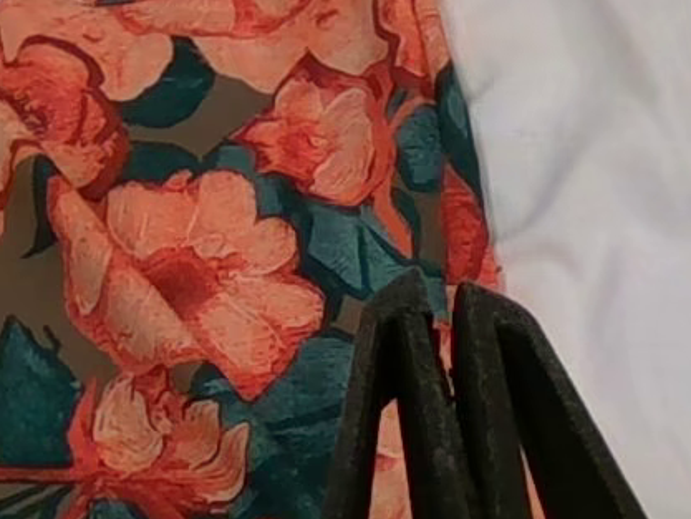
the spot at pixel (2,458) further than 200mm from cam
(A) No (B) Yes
B
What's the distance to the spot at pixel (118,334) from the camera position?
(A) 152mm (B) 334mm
B
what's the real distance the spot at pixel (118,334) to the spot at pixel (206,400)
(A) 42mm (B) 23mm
A
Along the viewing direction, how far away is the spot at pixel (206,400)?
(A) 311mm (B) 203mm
A
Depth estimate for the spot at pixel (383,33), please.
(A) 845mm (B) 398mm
B
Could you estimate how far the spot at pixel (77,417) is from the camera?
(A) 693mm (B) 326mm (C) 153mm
B
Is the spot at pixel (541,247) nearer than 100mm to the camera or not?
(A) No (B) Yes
A
